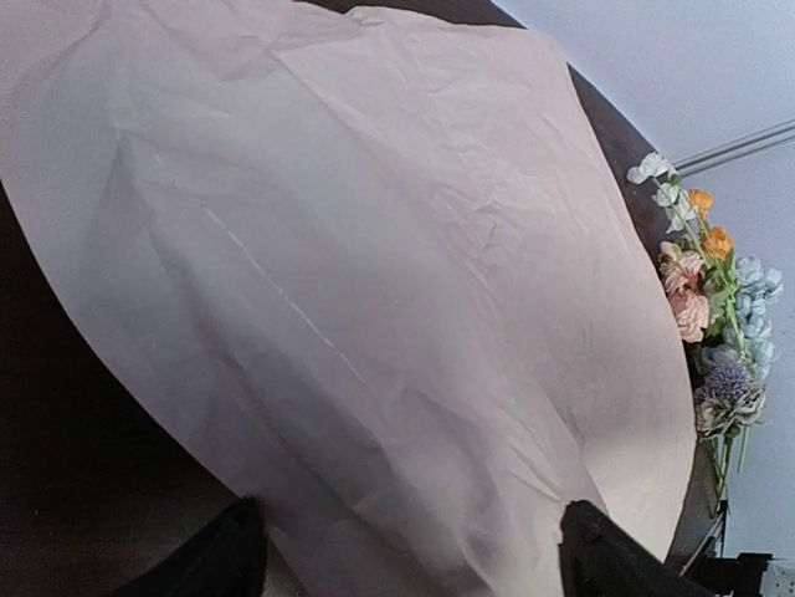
<question>Quick one: gripper-relative move to the paper at pixel (340, 239), all three components?
(a) left by 3.1 cm, up by 4.2 cm, forward by 11.1 cm
(b) right by 3.1 cm, up by 4.2 cm, forward by 11.1 cm
(c) right by 3.1 cm, down by 4.2 cm, forward by 11.1 cm
(d) left by 3.1 cm, down by 4.2 cm, forward by 11.1 cm</question>
<answer>(a)</answer>
